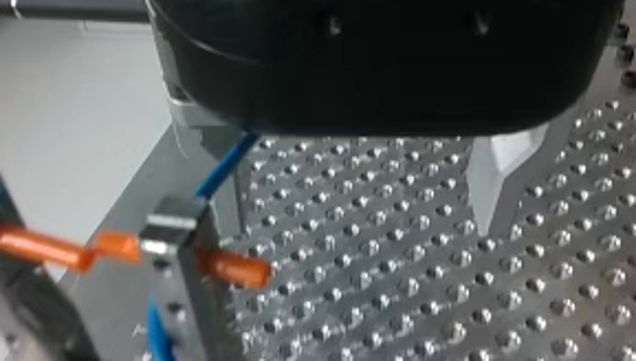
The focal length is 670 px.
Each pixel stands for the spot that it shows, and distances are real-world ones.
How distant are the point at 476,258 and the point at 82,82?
5.660 feet

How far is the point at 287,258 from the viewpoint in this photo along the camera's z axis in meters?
0.295

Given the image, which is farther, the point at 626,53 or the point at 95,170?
the point at 95,170

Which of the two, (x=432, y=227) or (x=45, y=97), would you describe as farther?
(x=45, y=97)

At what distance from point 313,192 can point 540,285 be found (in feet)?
0.373

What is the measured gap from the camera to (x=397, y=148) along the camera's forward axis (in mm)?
353

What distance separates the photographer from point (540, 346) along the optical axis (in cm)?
25.1

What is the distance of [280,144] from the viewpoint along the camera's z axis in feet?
1.192

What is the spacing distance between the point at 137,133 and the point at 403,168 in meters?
1.384

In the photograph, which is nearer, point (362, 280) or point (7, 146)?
point (362, 280)

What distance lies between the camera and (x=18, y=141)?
164.7 centimetres

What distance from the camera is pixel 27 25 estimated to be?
2.138 metres

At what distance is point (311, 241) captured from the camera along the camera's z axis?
0.995 feet

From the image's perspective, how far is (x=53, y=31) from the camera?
208.4 cm

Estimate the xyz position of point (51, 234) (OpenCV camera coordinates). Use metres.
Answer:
(-0.560, 0.113, 1.404)

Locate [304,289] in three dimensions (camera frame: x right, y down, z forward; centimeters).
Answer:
(-0.6, 4.6, 28.1)

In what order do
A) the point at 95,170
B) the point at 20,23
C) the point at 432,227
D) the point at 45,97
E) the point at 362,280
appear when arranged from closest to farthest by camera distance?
1. the point at 362,280
2. the point at 432,227
3. the point at 95,170
4. the point at 45,97
5. the point at 20,23

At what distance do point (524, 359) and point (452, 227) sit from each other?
7.3cm

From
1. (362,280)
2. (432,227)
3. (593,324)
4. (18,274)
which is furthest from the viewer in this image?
(432,227)

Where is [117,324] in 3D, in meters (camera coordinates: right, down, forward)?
(-0.082, 0.059, 0.274)

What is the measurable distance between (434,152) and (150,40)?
1771 mm

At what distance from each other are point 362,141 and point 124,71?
63.72 inches

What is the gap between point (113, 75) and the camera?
6.044 feet
